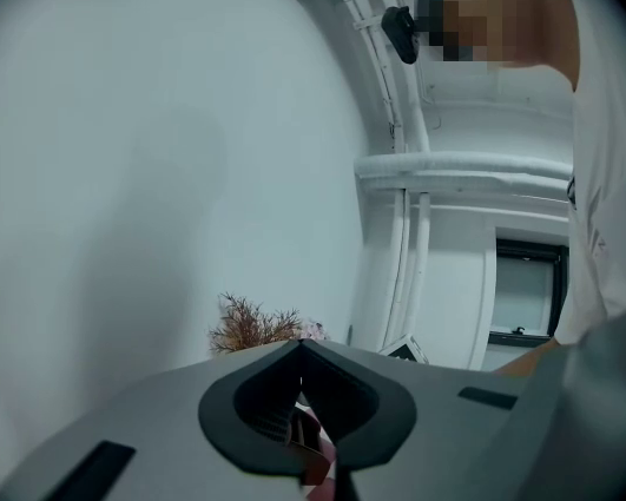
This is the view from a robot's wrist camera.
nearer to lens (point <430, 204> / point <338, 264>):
Point <338, 264>
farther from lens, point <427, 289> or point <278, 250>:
Point <427, 289>
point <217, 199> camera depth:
0.41 m
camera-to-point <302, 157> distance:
0.71 m
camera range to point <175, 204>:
0.32 m
